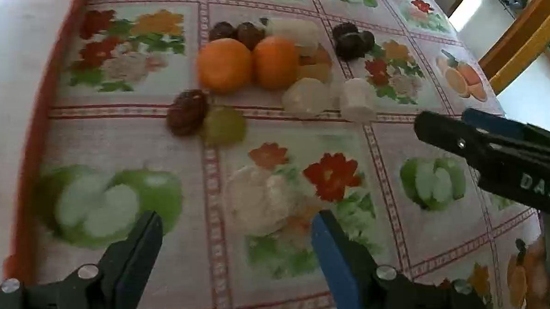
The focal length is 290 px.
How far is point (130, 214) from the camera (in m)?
0.141
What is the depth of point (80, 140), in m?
0.154
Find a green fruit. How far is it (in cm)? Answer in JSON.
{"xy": [156, 188], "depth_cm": 15.1}
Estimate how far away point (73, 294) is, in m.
0.060
